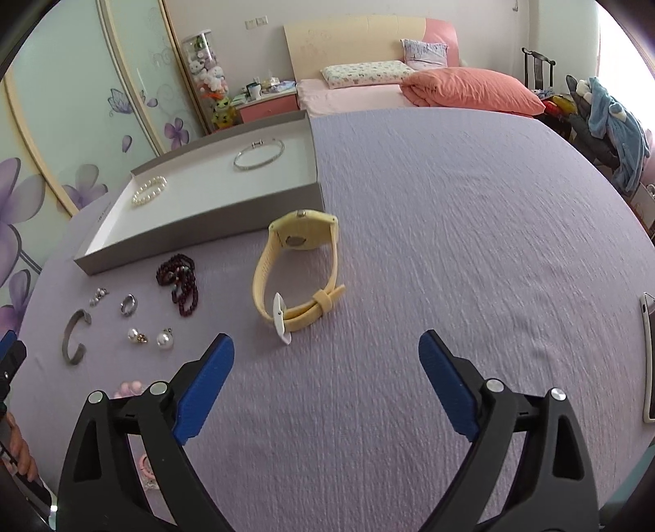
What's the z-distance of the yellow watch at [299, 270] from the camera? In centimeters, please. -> 18 centimeters
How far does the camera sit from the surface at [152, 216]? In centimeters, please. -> 27 centimeters
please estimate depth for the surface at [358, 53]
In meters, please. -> 1.50 meters
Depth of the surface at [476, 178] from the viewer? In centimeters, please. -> 22 centimeters
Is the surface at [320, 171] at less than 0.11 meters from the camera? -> nope
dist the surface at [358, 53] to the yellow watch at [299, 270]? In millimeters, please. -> 2187 millimeters
